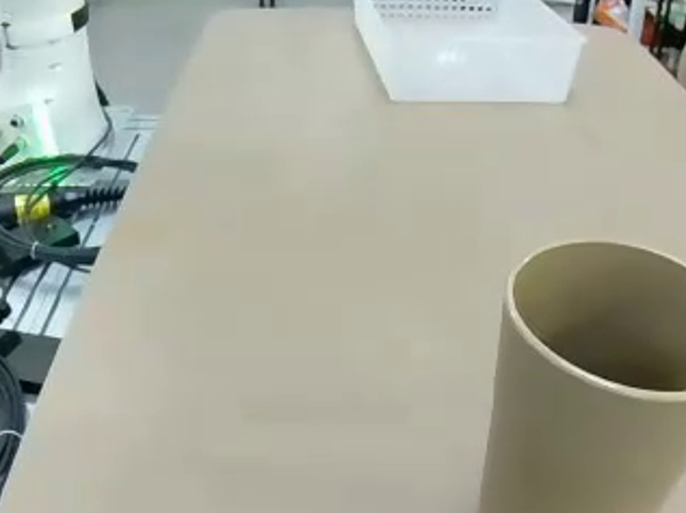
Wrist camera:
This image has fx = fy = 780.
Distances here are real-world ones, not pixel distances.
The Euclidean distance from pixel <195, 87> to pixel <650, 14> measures 2456 mm.
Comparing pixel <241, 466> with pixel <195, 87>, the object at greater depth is pixel <195, 87>.
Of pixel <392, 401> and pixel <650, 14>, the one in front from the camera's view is pixel <392, 401>.
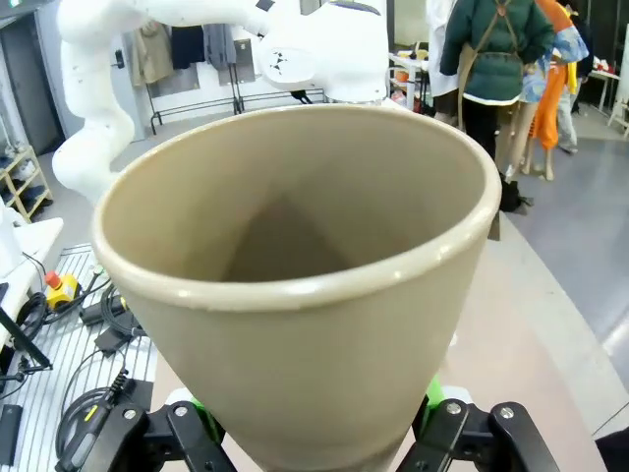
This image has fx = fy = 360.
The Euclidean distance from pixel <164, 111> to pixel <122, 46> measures 938 mm.
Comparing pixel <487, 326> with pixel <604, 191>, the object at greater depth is pixel <604, 191>.
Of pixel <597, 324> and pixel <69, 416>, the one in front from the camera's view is pixel <69, 416>.
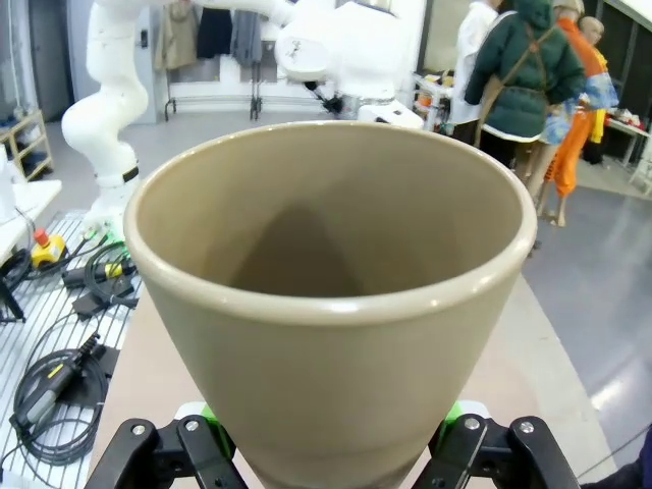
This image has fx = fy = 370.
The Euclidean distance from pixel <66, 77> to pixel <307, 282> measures 5467 mm.
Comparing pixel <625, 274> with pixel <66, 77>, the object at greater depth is pixel <66, 77>.
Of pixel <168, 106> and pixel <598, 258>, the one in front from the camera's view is pixel <598, 258>.
